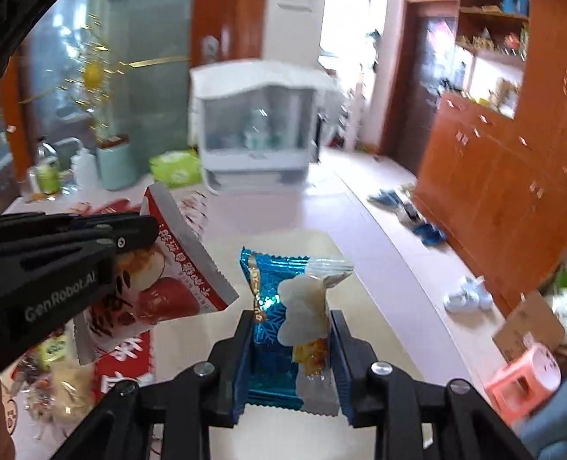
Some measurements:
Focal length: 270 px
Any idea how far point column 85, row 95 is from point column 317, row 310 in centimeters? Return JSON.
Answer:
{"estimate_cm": 83.8}
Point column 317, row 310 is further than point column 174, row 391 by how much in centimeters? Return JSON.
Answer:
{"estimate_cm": 3.7}
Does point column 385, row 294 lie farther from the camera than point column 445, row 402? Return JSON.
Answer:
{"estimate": true}
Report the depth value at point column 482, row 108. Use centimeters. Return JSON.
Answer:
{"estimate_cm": 126.6}
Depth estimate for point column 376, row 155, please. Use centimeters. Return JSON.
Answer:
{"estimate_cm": 313.6}
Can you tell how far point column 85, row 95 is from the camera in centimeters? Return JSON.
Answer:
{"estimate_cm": 53.3}
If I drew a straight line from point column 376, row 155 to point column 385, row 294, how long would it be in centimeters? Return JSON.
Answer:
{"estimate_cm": 308.9}
